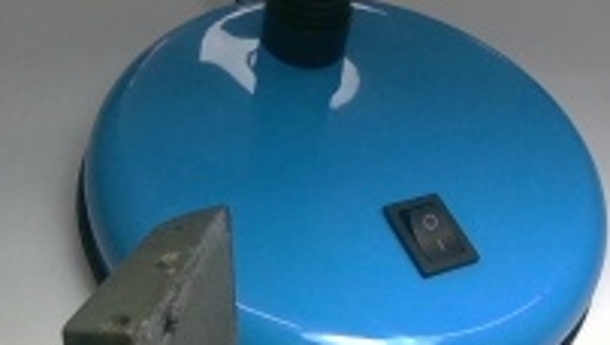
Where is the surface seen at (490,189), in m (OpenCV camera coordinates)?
(0.047, 0.004, 0.163)

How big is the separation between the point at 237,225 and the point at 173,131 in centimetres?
3.2

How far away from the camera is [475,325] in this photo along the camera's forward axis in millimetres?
137

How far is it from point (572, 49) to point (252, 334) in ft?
0.612

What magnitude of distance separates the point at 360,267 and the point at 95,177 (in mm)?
66

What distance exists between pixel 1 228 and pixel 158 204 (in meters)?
0.046

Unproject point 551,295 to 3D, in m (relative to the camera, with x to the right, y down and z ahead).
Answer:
(0.057, 0.028, 0.144)

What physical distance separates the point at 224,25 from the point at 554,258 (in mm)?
112

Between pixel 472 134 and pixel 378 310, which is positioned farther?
pixel 472 134

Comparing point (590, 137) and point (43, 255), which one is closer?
point (43, 255)

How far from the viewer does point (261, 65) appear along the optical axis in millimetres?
186

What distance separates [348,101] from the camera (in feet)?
0.588

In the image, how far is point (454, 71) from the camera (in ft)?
0.637

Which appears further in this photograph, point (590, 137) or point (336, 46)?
point (590, 137)

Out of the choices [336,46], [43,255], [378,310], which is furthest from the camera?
[336,46]

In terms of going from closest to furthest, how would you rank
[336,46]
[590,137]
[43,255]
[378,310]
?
1. [378,310]
2. [43,255]
3. [336,46]
4. [590,137]

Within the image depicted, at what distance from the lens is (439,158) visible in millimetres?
168

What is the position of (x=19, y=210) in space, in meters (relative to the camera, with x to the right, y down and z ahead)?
(-0.071, 0.010, 0.173)

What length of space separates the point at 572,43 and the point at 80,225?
196 mm

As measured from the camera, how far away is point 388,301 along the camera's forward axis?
13.8 cm

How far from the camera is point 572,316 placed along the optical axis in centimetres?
14.6

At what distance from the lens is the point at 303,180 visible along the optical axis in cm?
15.9

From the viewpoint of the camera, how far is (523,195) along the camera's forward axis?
162mm
